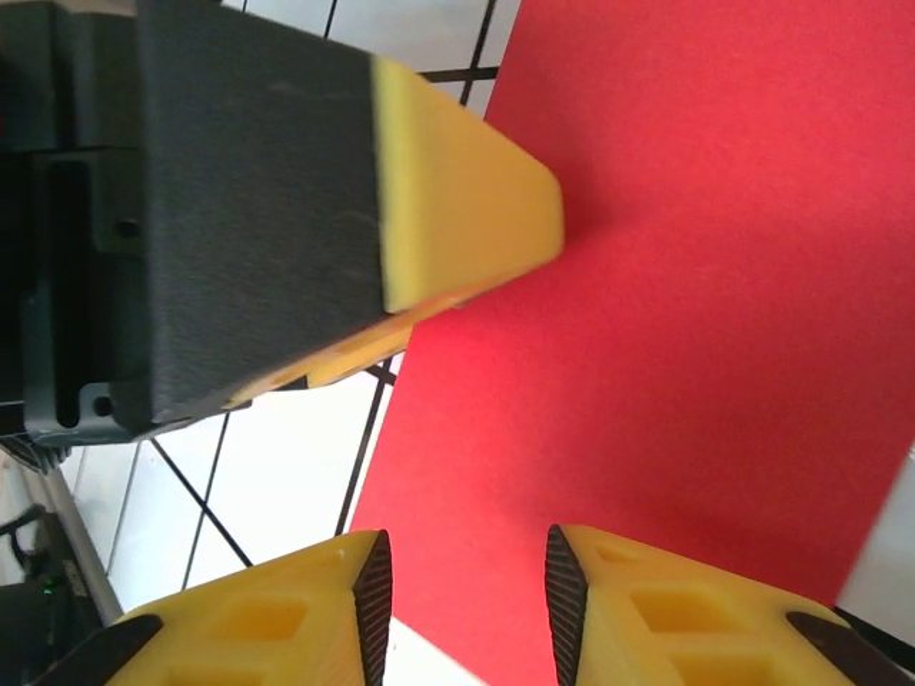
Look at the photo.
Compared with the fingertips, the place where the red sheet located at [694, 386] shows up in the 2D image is higher.
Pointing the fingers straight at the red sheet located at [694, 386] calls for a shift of 4.6 cm right and 1.5 cm up.
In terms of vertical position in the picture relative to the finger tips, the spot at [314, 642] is further down.
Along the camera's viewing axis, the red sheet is 11.4 cm out.
